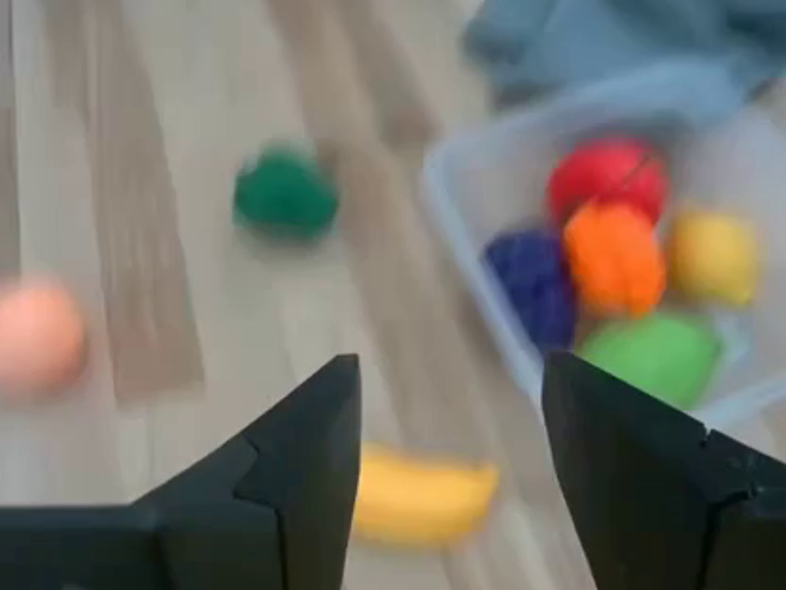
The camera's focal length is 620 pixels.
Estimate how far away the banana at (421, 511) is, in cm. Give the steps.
Real size ~ 3.4 cm
Endpoints: (416, 543), (431, 461)
Size in pixels = sqrt((431 - 416)**2 + (543 - 461)**2) = 83 px
Depth = focal length * real size / size in pixels = 620 * 3.4 / 83 = 25.4 cm
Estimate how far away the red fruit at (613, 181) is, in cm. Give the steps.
Real size ~ 5.7 cm
Endpoints: (550, 181), (666, 181)
Size in pixels = 666 - 550 = 116 px
Depth = focal length * real size / size in pixels = 620 * 5.7 / 116 = 30.5 cm
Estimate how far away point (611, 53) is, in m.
0.356
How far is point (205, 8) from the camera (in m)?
0.442
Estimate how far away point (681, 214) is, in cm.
32.4
